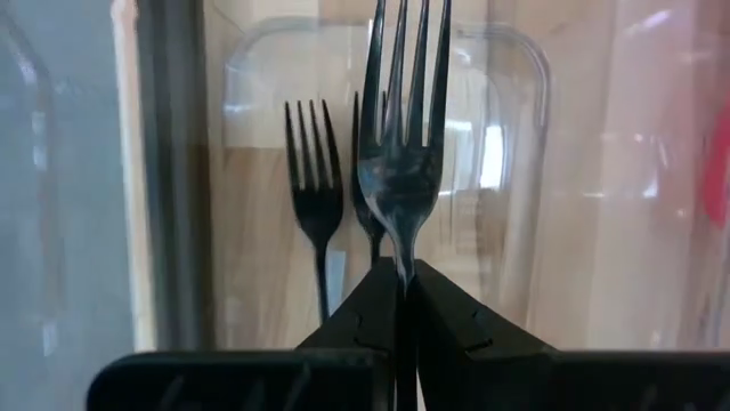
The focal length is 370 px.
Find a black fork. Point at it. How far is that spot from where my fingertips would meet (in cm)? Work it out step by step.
Where the fingertips would meet: at (402, 273), depth: about 11.0 cm
Black fork: at (315, 188), depth: about 16.6 cm
Ahead = object depth - fingertip depth = 16.6 - 11.0 = 5.6 cm
Right of the fingertips: about -3.4 cm
Down from the fingertips: about -2.8 cm
Distance = sqrt(ahead^2 + right^2 + down^2) = sqrt(5.6^2 + (-3.4)^2 + (-2.8)^2) = 7.1 cm
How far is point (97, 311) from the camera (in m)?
0.18
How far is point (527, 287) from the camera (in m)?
0.17
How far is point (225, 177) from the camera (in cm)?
17.1
